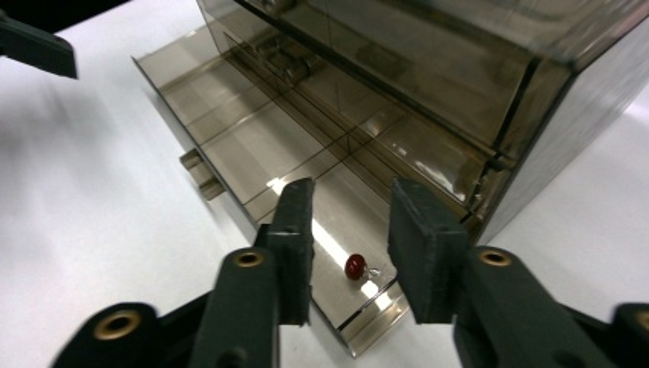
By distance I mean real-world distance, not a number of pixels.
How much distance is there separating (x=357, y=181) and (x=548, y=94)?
11.5 cm

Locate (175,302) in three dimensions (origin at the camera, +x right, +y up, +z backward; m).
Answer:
(-0.070, -0.056, -0.156)

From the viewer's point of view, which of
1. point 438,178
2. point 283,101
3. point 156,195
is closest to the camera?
point 438,178

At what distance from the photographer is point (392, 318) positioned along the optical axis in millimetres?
138

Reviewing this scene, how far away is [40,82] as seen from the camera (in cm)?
28.9

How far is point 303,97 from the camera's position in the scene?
19.0cm

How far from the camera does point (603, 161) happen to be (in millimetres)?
166

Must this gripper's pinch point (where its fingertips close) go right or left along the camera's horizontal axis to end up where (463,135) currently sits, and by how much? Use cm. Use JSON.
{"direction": "right", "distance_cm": 3.2}

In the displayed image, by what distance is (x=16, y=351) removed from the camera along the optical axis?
15.4cm

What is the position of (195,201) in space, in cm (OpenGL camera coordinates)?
(-7.3, -1.0, -19.0)

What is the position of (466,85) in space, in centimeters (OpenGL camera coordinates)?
(3.7, 2.5, -8.6)

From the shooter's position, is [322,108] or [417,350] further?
[322,108]

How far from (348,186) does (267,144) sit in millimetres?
60

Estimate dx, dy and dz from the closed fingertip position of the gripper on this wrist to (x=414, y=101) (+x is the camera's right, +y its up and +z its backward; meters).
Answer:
(0.020, 0.033, 0.005)

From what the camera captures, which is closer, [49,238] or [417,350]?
[417,350]

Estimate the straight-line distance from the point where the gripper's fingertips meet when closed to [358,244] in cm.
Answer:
5.1

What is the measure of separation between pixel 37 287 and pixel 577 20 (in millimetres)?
243

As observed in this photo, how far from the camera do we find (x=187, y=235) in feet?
0.581

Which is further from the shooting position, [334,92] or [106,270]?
[106,270]

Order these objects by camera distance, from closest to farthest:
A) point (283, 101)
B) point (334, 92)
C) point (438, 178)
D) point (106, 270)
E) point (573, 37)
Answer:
point (573, 37), point (438, 178), point (334, 92), point (106, 270), point (283, 101)

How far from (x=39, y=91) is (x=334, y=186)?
279mm

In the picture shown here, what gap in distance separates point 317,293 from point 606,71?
0.124m

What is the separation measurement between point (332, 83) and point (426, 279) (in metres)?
0.101

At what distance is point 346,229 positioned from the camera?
0.164 meters

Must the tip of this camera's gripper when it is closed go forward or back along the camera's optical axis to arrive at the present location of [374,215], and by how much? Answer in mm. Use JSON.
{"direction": "forward", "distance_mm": 53}

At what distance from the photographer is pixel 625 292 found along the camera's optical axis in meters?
0.132

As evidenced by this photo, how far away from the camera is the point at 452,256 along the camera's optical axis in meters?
0.070
